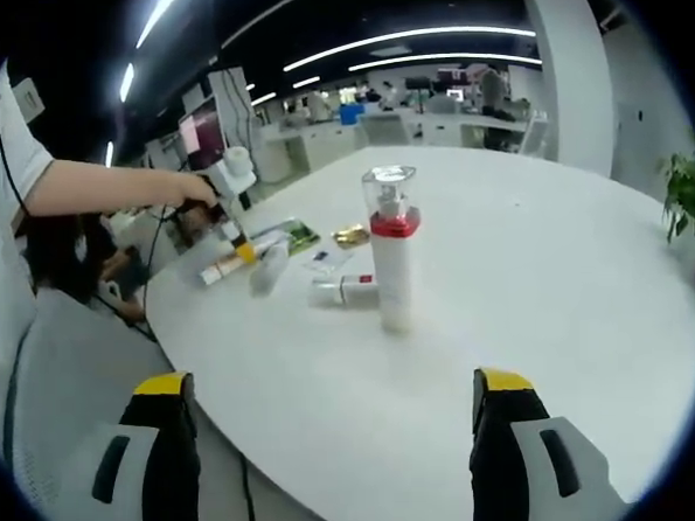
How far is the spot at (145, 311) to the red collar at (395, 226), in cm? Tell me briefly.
Straight-line distance, the spot at (145, 311) to the red collar at (395, 226): 50.4cm.
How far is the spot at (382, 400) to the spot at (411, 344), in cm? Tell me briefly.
Straight-line distance, the spot at (382, 400) to the spot at (411, 344): 7.0cm.
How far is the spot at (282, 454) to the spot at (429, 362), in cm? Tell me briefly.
Straight-line distance, the spot at (282, 454) to the spot at (429, 362): 16.6cm.
